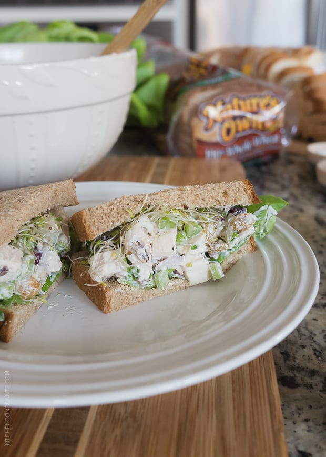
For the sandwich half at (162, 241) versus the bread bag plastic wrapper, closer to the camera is the sandwich half.
